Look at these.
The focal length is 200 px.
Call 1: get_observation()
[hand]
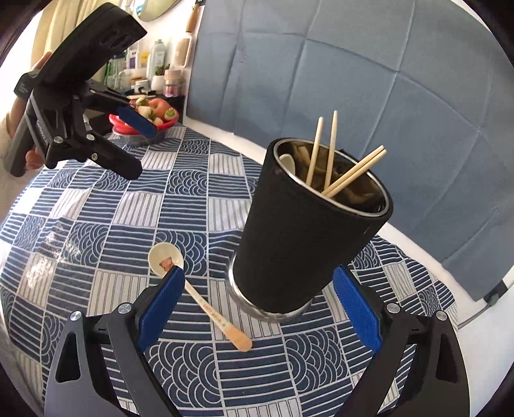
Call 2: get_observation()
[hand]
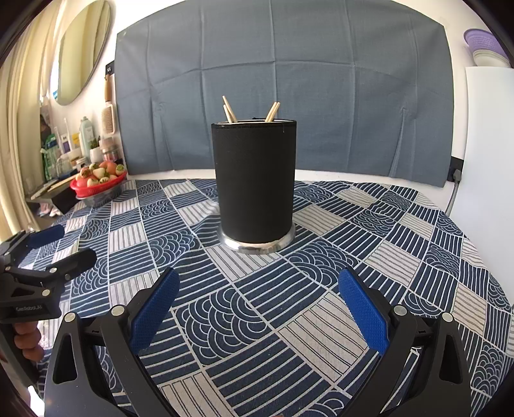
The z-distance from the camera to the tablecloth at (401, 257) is 8.7 inches.
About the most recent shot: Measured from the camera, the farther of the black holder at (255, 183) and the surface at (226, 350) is the black holder at (255, 183).
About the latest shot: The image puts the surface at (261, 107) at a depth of 18.2 inches.
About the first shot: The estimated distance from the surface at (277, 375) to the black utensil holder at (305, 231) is 6.2 inches.
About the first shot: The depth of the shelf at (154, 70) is 20.8 inches.
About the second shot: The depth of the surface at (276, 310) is 6.9 inches.
